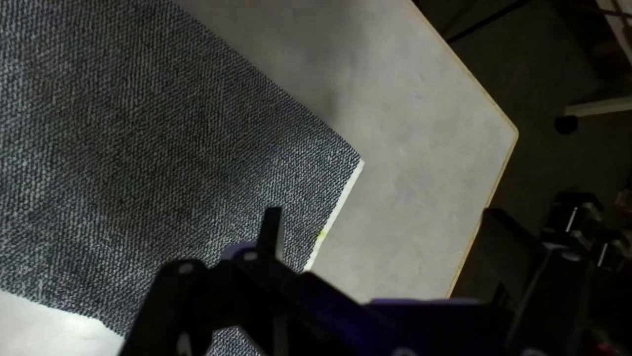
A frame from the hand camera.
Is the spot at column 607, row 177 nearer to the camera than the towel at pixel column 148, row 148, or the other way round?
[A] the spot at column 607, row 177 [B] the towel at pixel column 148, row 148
[B]
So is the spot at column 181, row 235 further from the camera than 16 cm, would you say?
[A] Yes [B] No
[A]
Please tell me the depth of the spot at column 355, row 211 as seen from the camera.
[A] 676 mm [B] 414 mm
[B]
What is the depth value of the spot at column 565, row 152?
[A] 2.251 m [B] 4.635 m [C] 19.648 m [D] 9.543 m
[A]
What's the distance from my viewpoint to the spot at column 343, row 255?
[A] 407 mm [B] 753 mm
[A]
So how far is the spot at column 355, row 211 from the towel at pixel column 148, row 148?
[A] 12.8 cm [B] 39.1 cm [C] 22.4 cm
[C]
